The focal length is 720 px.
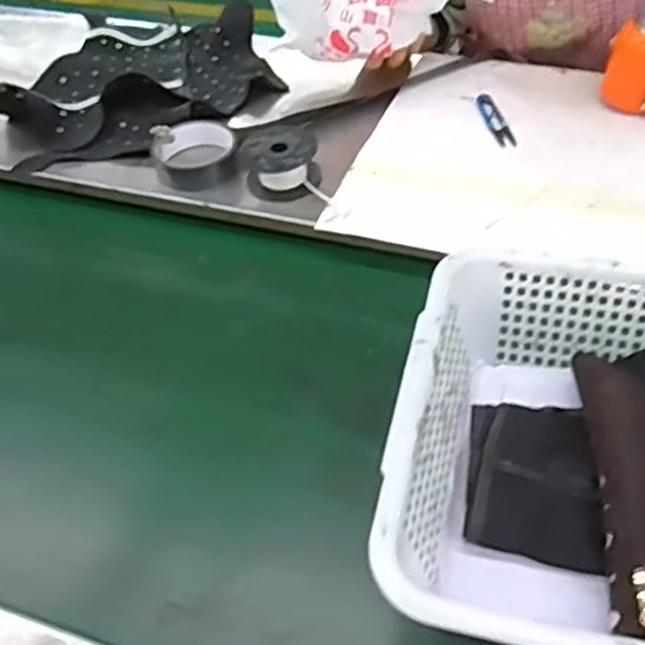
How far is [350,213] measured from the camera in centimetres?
74.2

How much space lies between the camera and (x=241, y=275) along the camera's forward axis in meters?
0.750

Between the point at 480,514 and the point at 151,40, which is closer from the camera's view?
the point at 480,514

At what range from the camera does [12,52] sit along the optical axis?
107.4cm

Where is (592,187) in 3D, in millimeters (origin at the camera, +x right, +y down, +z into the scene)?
(288, -143, 738)

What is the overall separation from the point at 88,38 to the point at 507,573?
915mm

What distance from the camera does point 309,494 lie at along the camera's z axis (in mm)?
605

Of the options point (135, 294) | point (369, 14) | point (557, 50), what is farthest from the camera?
point (557, 50)

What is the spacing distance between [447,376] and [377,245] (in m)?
0.231

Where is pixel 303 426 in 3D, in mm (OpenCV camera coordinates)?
(-15, 88, 621)

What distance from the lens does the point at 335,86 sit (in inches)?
38.91

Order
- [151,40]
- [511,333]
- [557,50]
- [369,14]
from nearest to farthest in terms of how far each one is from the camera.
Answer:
1. [511,333]
2. [369,14]
3. [557,50]
4. [151,40]

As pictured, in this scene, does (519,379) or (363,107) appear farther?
(363,107)

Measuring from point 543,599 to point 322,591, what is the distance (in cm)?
17.9

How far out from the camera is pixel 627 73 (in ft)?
2.596

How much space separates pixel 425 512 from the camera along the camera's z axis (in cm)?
48.3

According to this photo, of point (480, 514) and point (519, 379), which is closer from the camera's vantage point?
point (480, 514)

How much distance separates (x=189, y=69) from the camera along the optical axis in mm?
980

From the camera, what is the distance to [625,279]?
1.804 feet

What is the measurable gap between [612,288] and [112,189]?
21.94 inches

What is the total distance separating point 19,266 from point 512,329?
0.528m

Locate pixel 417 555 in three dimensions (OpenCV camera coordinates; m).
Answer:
(0.062, 0.149, 0.468)

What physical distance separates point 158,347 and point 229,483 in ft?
0.464
